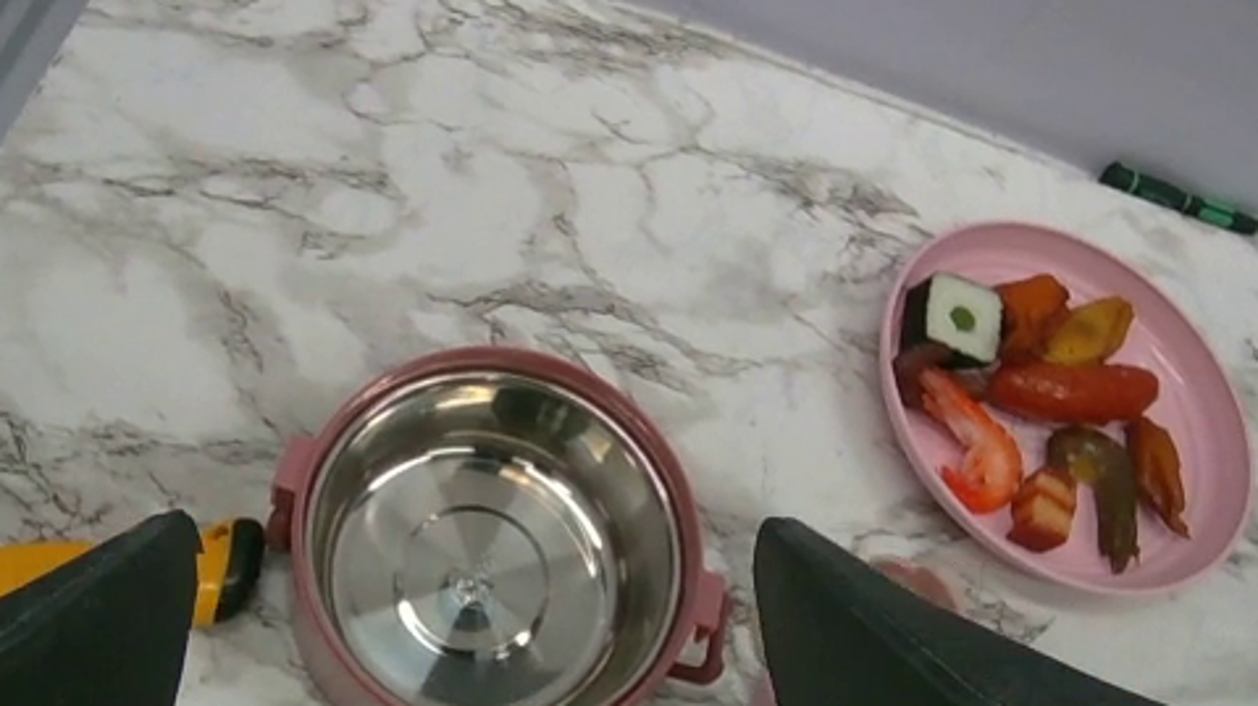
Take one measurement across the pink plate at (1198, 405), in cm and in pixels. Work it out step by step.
Physical size ≈ 19.8 cm
Opposite edges: (911, 259), (1218, 565)
Size in the image = √((1218 - 911)² + (565 - 259)²) = 433 px
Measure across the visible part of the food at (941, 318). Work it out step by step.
Physical size ≈ 4.8 cm
Opposite edges: (905, 312), (1001, 328)
Size in the image = √((1001 - 905)² + (328 - 312)²) = 97 px
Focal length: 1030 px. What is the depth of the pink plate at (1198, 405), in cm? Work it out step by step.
Distance = focal length · physical size / size in the image = 1030 · 19.8 / 433 = 47.1 cm
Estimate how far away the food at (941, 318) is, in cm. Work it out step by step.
Distance = focal length · physical size / size in the image = 1030 · 4.8 / 97 = 51.0 cm
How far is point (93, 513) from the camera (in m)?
0.392
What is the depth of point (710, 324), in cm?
49.5
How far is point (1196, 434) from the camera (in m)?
0.519
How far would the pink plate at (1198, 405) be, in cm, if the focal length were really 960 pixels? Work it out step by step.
Distance = focal length · physical size / size in the image = 960 · 19.8 / 433 = 43.9 cm
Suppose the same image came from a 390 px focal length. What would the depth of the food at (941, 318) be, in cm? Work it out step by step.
Distance = focal length · physical size / size in the image = 390 · 4.8 / 97 = 19.3 cm
